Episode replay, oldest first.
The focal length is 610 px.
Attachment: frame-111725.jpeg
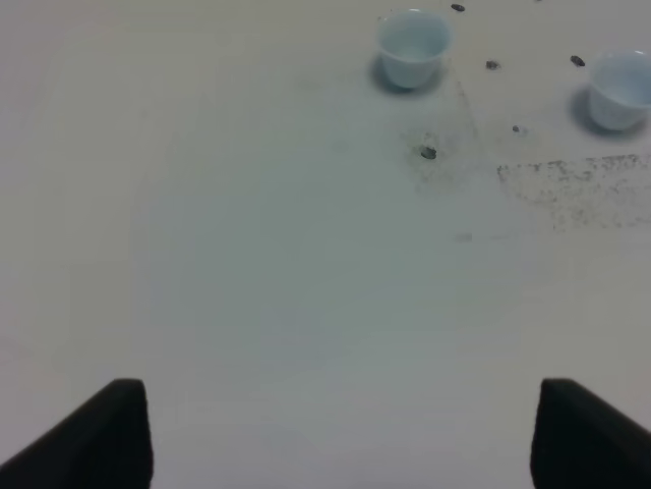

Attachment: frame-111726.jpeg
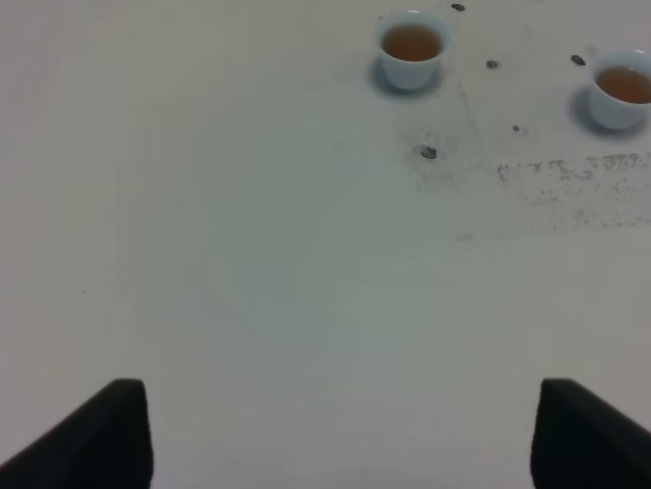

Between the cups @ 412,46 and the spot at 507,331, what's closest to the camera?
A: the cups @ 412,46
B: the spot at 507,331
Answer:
B
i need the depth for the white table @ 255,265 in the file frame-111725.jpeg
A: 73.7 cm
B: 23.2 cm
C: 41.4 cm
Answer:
C
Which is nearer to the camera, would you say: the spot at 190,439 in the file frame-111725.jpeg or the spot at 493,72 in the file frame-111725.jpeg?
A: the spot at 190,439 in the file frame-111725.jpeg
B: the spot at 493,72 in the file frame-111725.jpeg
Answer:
A
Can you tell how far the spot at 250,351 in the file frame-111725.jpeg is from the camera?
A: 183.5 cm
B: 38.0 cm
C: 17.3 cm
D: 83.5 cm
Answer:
B
